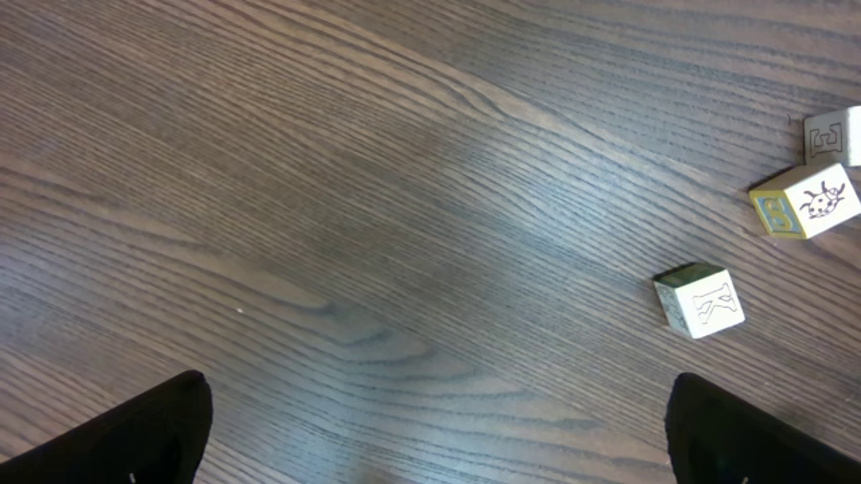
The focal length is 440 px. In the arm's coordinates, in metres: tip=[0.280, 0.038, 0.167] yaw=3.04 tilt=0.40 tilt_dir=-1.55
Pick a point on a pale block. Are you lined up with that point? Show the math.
Pale block: at (832, 128)
Going straight down, the gripper lands at: (444, 281)
Error right in the picture ≈ 0.206 m
Error up in the picture ≈ 0.089 m
Picture right, in the arm's axes = (cos(yaw), sin(yaw)) = (cos(3.04), sin(3.04)) = (-0.995, 0.101)
Picture up, in the arm's axes = (-sin(yaw), cos(yaw)) = (-0.101, -0.995)
Move = error right × picture right + error up × picture up = 0.206 × (-0.995, 0.101) + 0.089 × (-0.101, -0.995) = (-0.214, -0.068) m
Target = tip + move = (0.280, 0.038) + (-0.214, -0.068) = (0.066, -0.030) m
Length of the move = √((-0.214)² + (-0.068)²) = 0.225 m
Lined up (within 0.02 m)? 0.225 ≥ 0.02, so no
